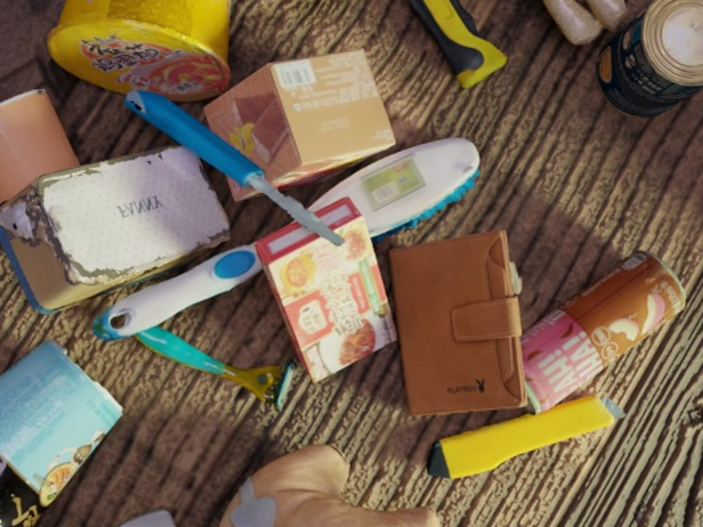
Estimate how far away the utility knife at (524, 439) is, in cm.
94.3
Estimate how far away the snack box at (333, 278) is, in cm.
88.7
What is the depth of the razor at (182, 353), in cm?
92.9
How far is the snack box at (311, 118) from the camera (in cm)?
90.3
